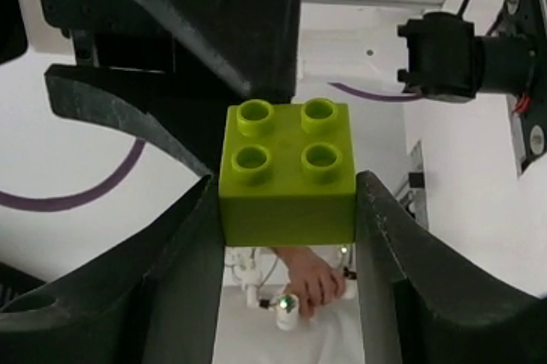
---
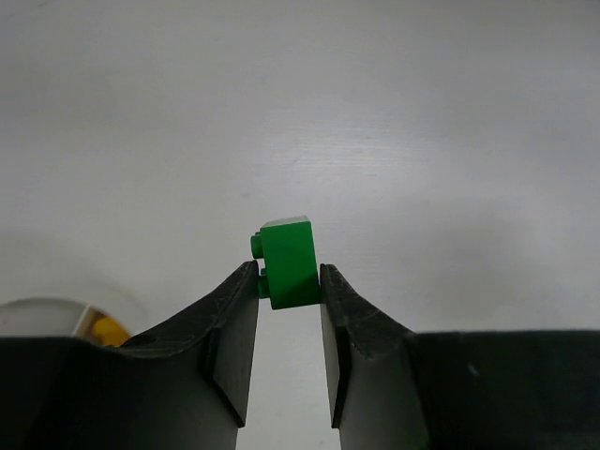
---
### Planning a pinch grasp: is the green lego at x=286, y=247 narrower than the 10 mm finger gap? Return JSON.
{"estimate": false}

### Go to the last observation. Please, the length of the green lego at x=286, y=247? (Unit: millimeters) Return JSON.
{"estimate_mm": 35}

